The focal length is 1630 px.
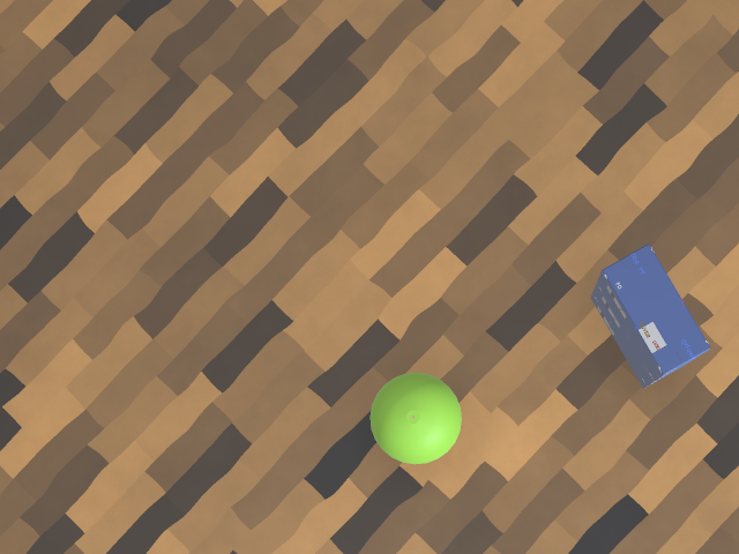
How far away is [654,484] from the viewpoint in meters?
1.36

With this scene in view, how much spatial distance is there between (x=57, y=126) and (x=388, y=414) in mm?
398

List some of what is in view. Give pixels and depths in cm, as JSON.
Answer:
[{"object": "box", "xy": [647, 316], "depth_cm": 118.1}]

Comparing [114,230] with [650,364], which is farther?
[114,230]

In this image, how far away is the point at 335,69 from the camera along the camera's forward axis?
142.8cm

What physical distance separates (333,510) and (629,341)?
0.982ft

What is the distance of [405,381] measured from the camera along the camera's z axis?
1.33 metres

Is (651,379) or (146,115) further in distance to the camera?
(146,115)

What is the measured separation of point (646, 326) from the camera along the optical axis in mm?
1181

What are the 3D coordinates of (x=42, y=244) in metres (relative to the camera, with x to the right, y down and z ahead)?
(-0.285, -0.029, 1.433)

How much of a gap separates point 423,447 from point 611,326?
0.18m

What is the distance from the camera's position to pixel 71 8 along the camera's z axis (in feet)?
4.78

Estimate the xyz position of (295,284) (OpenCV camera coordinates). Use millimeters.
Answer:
(-64, 6, 1409)

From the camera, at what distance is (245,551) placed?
138.6 centimetres

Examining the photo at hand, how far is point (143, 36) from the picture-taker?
4.748ft

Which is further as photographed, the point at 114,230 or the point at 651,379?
the point at 114,230

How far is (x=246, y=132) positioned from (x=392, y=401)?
0.916ft

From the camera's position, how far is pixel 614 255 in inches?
54.57
